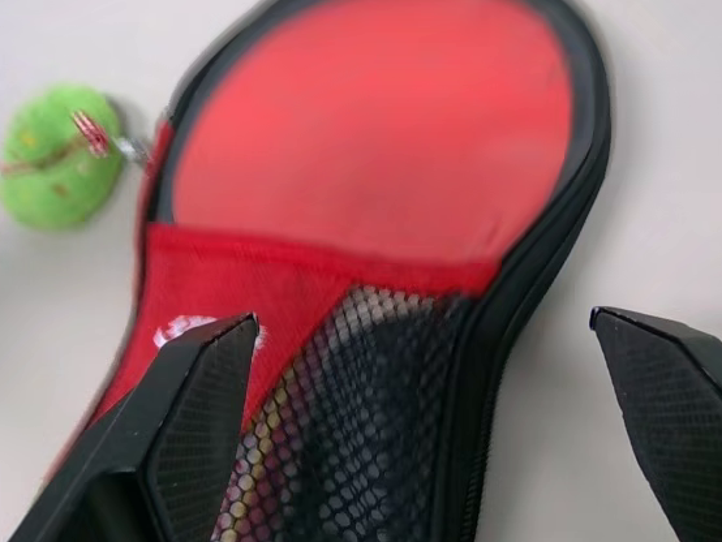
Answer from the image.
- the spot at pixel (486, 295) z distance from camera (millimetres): 132
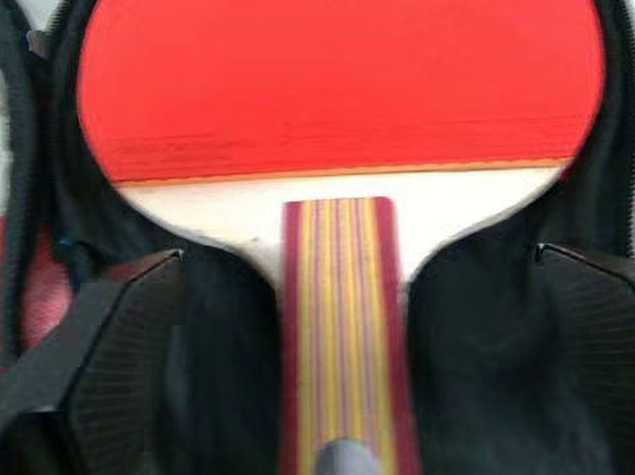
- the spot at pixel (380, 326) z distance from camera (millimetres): 119
